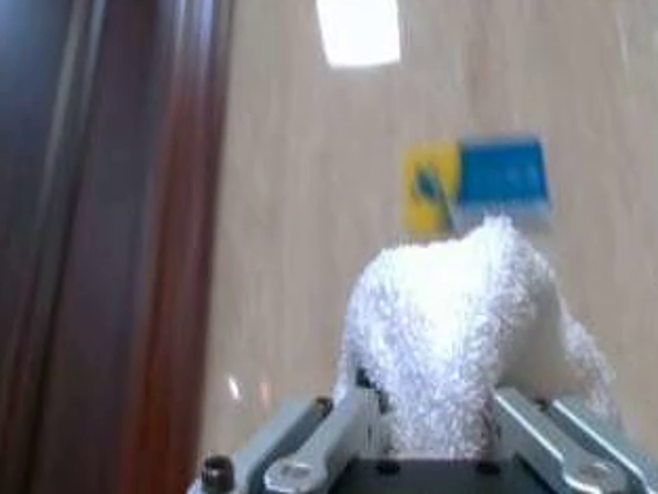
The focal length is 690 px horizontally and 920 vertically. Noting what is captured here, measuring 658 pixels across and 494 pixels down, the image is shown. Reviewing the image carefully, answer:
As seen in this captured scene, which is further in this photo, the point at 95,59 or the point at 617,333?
the point at 95,59

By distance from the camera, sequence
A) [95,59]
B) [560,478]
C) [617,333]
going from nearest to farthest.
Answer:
[560,478], [617,333], [95,59]

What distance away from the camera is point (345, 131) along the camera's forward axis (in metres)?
0.60

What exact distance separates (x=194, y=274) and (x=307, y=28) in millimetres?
212

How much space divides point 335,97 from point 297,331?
167mm

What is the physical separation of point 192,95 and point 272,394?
0.707 ft

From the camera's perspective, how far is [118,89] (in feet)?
2.48

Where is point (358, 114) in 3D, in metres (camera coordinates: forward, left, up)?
(0.600, -0.027, 0.090)

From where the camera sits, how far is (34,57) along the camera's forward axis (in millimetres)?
787

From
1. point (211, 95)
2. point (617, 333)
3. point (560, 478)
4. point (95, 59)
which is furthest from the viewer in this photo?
point (95, 59)

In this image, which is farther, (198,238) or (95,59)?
(95,59)

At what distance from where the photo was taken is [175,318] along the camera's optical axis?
1.763ft

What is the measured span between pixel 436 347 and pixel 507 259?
2.8 centimetres

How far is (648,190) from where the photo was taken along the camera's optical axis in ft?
1.78

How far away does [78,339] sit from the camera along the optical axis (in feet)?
2.20

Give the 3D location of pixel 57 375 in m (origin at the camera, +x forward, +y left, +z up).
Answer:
(0.662, 0.252, -0.088)

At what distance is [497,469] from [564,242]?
0.41 meters

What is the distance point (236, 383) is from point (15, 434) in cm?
24.7

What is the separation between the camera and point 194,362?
0.53m

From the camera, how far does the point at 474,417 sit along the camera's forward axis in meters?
0.18

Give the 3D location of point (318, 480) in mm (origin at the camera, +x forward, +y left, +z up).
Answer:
(144, 2, -36)

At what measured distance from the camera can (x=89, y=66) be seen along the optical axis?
2.534 ft

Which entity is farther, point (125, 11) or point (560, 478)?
point (125, 11)
